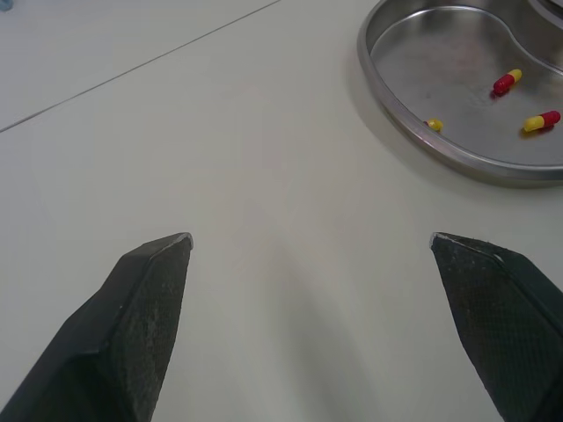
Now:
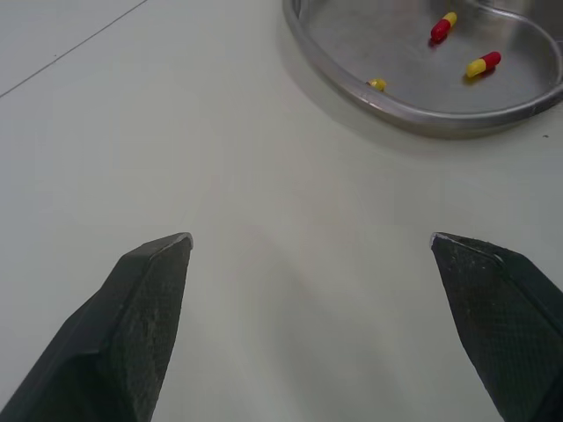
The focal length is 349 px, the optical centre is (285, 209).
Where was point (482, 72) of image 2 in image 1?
[540, 128]
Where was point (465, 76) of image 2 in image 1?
[522, 130]
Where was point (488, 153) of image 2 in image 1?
[534, 205]
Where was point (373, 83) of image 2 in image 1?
[430, 123]
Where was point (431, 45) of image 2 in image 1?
[493, 96]
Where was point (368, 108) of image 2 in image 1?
[422, 145]
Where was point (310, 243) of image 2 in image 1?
[347, 258]
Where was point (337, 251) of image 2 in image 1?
[371, 270]
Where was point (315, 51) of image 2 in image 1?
[381, 86]
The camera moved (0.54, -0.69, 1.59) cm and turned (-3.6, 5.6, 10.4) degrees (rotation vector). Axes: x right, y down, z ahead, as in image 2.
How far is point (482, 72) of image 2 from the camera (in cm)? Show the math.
In image 1: (540, 128)
Lens distortion: small
Corrected for the turn = (540, 128) rotated by (3.6, -5.6, -10.4) degrees = (476, 70)
Parallax in x = 476 - 482 = -6 px, too small to triangulate
Depth ≈ 19.5 cm
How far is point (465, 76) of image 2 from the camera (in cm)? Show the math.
In image 1: (522, 130)
Lens distortion: small
Corrected for the turn = (522, 130) rotated by (3.6, -5.6, -10.4) degrees = (460, 75)
Parallax in x = 460 - 465 = -5 px, too small to triangulate
Depth ≈ 19.8 cm
